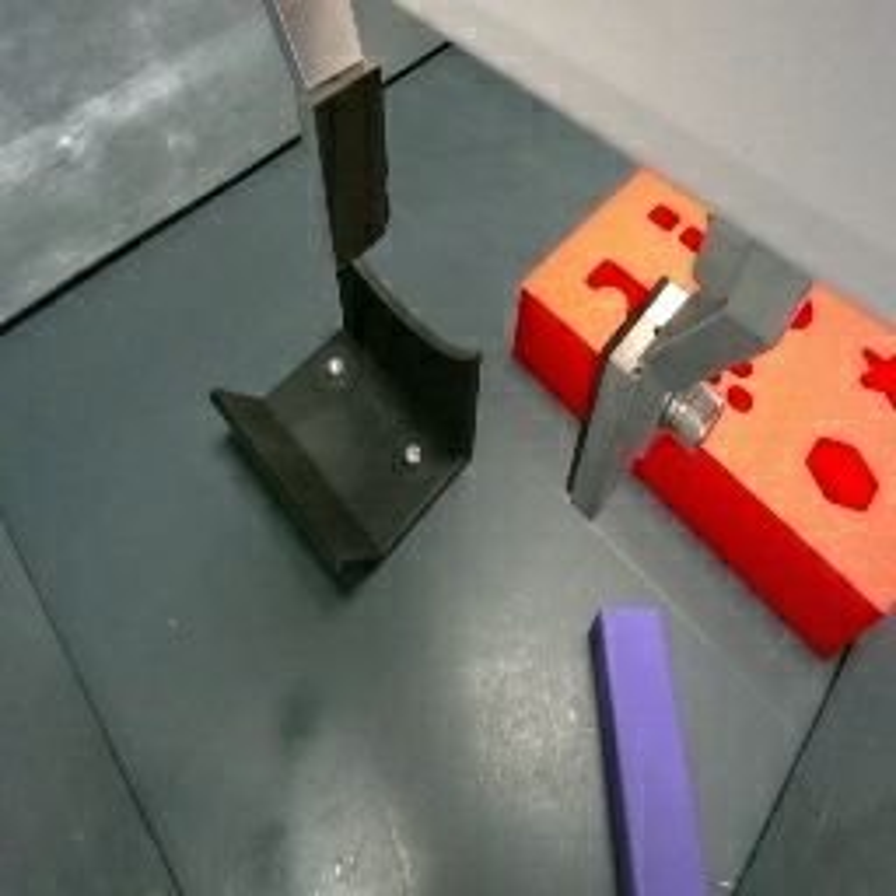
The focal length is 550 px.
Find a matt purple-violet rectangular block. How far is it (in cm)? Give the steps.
Pixel: (649, 778)
Endpoints: (608, 757), (685, 748)
Size in the image = sqrt((685 - 608)^2 + (757 - 748)^2) = 78 px
Physical size: about 3.6 cm
Depth = focal length * physical size / size in the image = 550 * 3.6 / 78 = 25.4 cm
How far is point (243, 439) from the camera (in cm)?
31.1
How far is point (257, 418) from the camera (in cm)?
33.3
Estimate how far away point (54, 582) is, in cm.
30.9
